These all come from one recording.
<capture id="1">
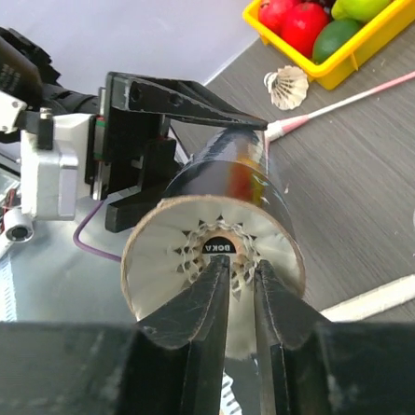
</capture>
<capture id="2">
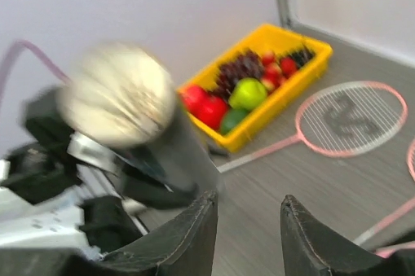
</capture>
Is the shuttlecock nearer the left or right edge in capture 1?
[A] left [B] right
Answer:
[B] right
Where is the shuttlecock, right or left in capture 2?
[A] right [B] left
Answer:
[B] left
